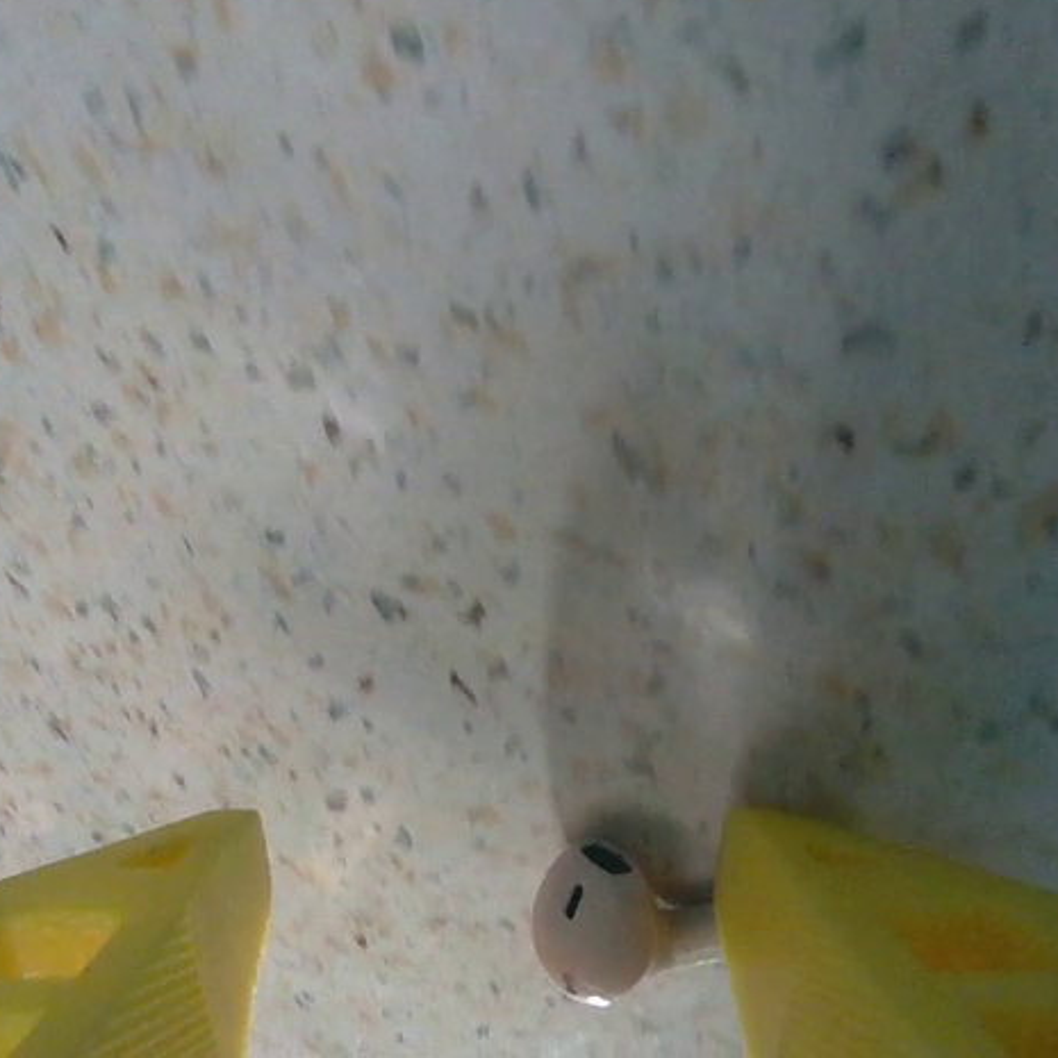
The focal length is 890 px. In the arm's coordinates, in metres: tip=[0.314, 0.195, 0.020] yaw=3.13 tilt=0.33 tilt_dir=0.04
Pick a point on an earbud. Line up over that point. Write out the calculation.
Earbud: at (604, 933)
Where the gripper would land: (522, 780)
Error right in the image ≈ 0.012 m
Error up in the image ≈ -0.012 m
Image right, in the arm's axes = (cos(yaw), sin(yaw)) = (cos(3.13), sin(3.13)) = (-1.000, 0.012)
Image up, in the arm's axes = (-sin(yaw), cos(yaw)) = (-0.012, -1.000)
Move = error right · image right + error up · image up = 0.012 · (-1.000, 0.012) + (-0.012) · (-0.012, -1.000) = (-0.012, 0.012) m
Goal = tip + move = (0.314, 0.195) + (-0.012, 0.012) = (0.302, 0.207) m
Length of the move = √((-0.012)² + 0.012²) = 0.017 m
Lined up before the move (within 0.02 m)? 0.017 < 0.02, so yes
